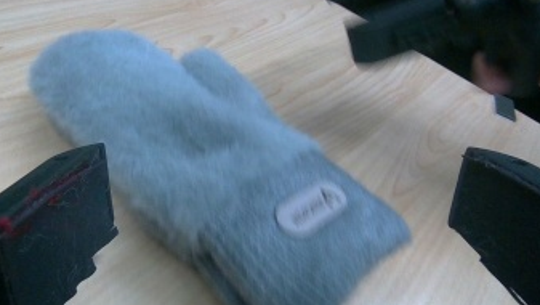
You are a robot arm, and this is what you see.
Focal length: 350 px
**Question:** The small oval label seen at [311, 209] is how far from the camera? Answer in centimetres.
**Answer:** I'd say 14.9 cm.

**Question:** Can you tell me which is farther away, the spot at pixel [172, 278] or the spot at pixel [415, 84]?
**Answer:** The spot at pixel [415, 84] is further away.

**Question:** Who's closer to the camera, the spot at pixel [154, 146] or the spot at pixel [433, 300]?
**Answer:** I'd say the spot at pixel [154, 146].

